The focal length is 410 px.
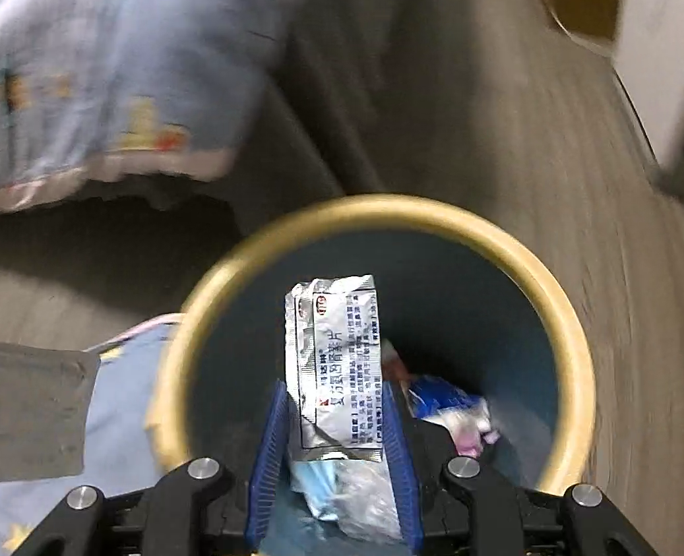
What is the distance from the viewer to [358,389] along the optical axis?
0.390ft

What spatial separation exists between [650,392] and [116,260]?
894 millimetres

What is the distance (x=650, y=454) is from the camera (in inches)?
13.92

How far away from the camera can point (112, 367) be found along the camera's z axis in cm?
27.8

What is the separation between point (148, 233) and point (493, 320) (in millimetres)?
644

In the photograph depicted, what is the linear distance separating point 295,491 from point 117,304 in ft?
1.570

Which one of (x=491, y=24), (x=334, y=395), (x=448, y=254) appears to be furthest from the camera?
(x=491, y=24)

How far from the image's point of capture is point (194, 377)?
0.814 ft

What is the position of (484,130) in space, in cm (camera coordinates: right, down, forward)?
(26.9, -28.0, 69.7)

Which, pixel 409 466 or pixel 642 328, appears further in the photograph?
pixel 642 328

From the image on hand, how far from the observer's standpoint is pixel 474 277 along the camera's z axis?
27.3 centimetres

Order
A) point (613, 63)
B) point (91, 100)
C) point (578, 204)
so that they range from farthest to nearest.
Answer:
point (613, 63), point (578, 204), point (91, 100)

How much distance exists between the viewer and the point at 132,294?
0.634 metres

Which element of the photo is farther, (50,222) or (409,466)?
(50,222)

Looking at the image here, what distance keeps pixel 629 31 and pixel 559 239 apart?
529mm

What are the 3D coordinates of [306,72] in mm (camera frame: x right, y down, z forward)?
(-33, -194, 347)

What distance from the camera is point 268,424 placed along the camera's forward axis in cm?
9.5

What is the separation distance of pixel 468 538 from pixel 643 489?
0.480 metres

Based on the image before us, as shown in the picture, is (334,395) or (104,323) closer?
(334,395)

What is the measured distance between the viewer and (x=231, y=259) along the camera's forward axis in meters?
0.278

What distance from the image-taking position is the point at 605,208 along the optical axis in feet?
1.822

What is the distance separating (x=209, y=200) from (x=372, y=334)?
65.6 cm

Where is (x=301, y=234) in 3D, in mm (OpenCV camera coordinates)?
(-29, -31, 286)
